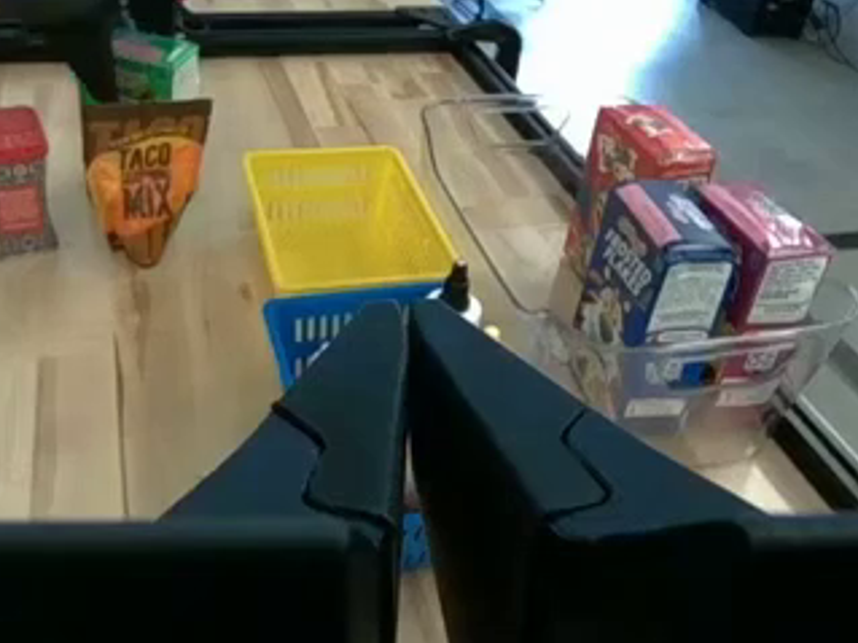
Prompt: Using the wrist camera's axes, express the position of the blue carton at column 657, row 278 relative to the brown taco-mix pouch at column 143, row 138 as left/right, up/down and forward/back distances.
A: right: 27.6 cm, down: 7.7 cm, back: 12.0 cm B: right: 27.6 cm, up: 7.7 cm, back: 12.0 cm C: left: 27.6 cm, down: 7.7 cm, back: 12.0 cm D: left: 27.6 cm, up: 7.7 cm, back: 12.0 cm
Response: A

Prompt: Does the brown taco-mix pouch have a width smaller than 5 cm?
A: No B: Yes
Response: A

